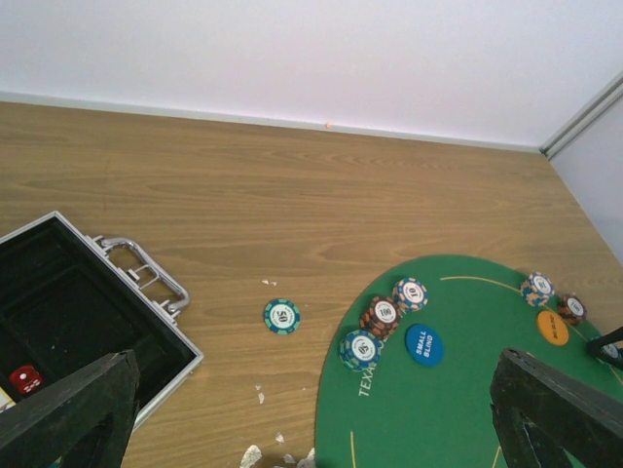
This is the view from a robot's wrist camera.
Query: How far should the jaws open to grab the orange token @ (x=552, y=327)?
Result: 4.9 cm
